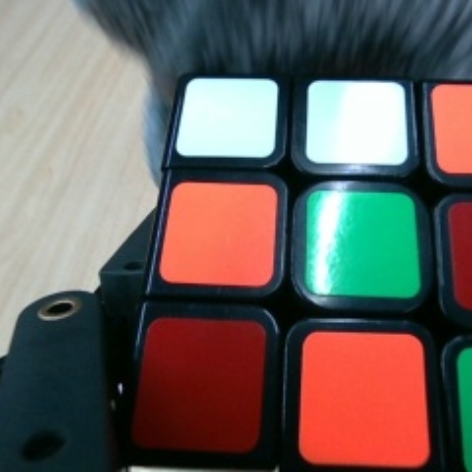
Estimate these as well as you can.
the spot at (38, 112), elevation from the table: 0.000 m
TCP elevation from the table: 0.079 m
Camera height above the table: 0.179 m
